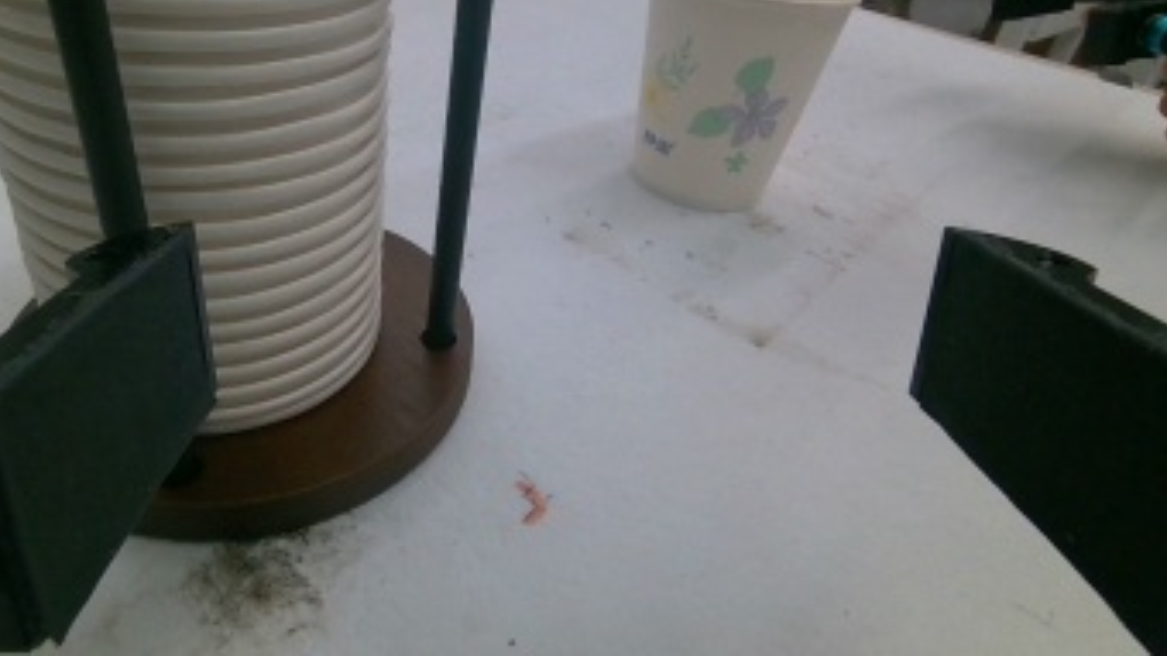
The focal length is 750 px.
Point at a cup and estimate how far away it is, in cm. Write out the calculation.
Pixel: (749, 12)
Endpoints: (642, 73), (812, 90)
Size in the image = sqrt((812 - 642)**2 + (90 - 73)**2) = 171 px
Actual size ~ 5.8 cm
Depth = focal length * actual size / size in the image = 750 * 5.8 / 171 = 25.4 cm
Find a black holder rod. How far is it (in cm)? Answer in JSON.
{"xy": [451, 235], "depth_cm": 16.2}
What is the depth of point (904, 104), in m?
0.41
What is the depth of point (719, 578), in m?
0.15
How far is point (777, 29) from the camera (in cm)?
23.4
